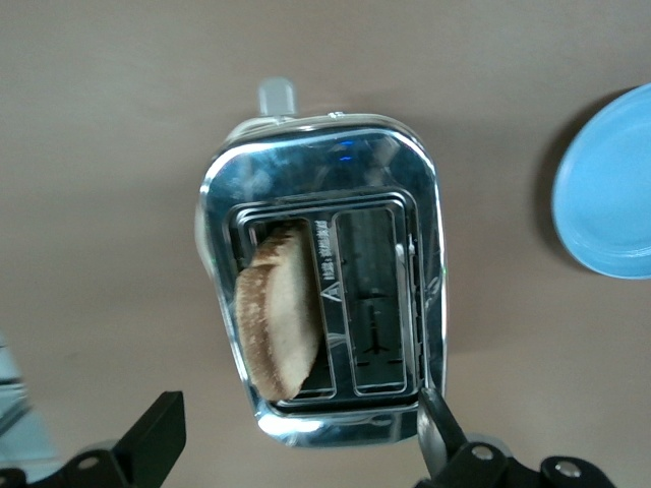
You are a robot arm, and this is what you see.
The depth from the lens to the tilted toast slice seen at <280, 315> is 24.1 cm.
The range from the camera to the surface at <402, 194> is 23.7 cm.
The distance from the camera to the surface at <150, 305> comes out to 48.2 cm.
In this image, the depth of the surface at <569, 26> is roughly 36.1 cm.
